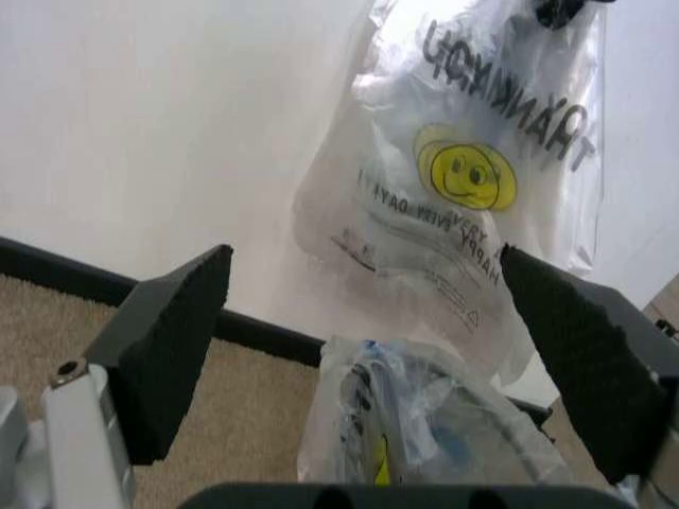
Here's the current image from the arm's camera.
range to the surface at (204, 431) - 486 mm.
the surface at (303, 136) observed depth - 439 mm.
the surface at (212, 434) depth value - 488 mm.
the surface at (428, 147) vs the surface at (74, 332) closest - The surface at (428, 147).
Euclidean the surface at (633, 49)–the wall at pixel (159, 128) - 594 mm.
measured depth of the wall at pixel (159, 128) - 418 mm.
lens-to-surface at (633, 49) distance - 430 mm.
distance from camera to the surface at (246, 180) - 460 mm.
